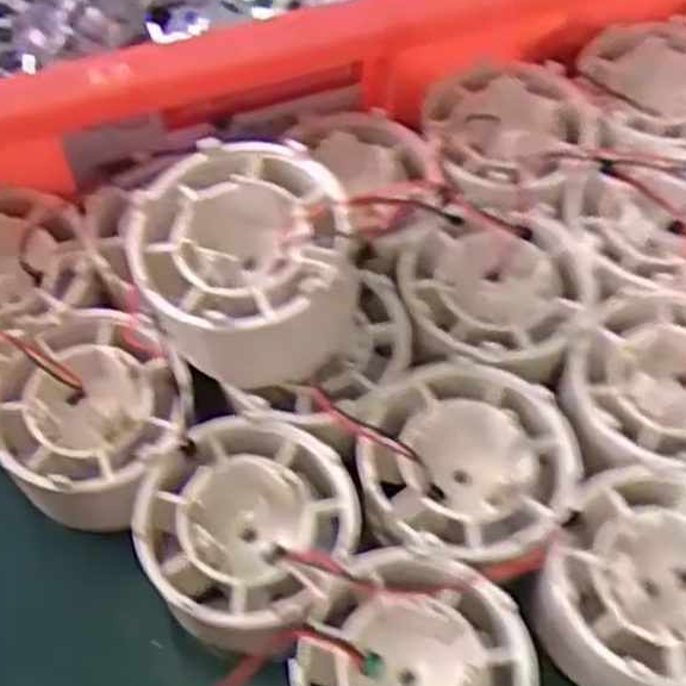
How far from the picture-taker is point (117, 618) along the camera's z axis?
245 millimetres

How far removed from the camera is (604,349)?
25.0cm

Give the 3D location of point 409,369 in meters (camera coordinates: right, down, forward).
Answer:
(0.017, 0.007, 0.249)

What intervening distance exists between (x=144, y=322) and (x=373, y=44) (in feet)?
0.328

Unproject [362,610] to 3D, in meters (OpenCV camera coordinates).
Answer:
(0.004, 0.061, 0.212)

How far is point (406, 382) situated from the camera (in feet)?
0.805

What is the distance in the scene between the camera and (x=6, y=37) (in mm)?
337

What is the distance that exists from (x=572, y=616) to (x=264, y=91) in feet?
0.541

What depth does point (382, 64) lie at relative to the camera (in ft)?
0.875

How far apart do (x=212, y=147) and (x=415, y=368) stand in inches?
3.02

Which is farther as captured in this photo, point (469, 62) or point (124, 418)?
point (469, 62)

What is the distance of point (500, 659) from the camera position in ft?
0.689

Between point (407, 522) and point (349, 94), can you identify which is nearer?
point (407, 522)

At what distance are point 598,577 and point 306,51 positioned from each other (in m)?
0.156

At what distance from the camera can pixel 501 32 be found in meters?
0.284

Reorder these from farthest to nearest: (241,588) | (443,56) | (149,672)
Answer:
(443,56) > (149,672) > (241,588)

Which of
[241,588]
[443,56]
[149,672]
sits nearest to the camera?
[241,588]

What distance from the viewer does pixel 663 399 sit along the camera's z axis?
0.244 m

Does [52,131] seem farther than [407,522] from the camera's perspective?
Yes

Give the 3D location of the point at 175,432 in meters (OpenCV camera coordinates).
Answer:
(-0.042, 0.022, 0.234)

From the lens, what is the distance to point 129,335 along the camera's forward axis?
0.253 metres

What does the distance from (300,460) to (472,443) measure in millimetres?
44

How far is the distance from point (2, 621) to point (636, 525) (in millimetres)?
163
